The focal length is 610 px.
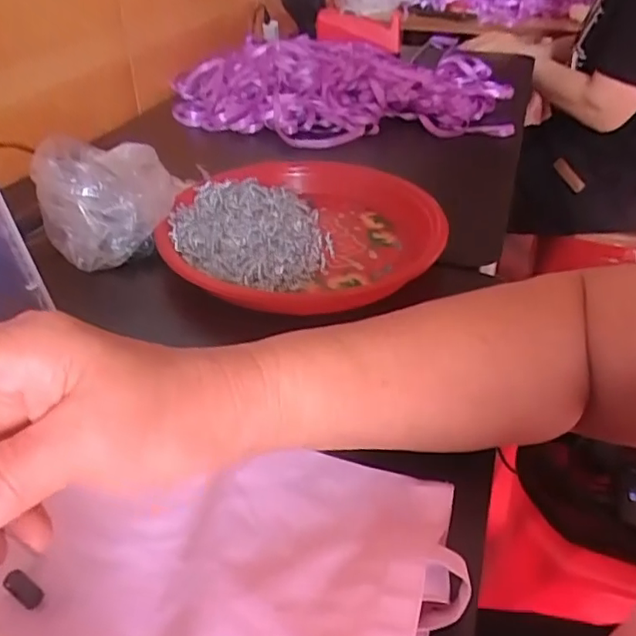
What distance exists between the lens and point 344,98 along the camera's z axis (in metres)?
0.79

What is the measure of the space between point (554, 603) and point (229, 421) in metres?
0.53

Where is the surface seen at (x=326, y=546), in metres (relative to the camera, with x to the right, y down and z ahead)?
(0.004, 0.106, 0.283)

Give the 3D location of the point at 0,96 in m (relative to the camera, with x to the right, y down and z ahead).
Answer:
(-0.352, -0.245, 0.674)

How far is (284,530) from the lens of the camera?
0.29 m

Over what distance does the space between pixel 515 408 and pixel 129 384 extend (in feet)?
0.65

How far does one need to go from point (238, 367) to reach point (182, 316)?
0.859ft

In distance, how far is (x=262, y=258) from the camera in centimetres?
48.3

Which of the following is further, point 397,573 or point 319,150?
point 319,150

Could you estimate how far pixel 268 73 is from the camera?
81.0 cm

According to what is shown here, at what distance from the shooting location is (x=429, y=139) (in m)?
0.77

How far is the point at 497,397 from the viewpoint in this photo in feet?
0.99

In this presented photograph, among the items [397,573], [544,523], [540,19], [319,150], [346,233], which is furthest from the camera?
[540,19]

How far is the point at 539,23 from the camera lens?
149.3 centimetres

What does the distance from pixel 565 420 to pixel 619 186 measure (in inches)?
33.93

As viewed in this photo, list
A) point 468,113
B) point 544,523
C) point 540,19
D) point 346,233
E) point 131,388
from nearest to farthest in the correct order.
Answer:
point 131,388 < point 346,233 < point 544,523 < point 468,113 < point 540,19

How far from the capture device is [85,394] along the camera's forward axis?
195 millimetres

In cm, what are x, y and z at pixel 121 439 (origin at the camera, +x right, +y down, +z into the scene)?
(-6.5, 4.0, 20.1)

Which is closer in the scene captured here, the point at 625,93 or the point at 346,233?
the point at 346,233

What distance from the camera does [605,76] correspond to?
101.3 centimetres

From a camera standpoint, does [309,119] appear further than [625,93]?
No

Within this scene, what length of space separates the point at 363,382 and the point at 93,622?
0.517 ft
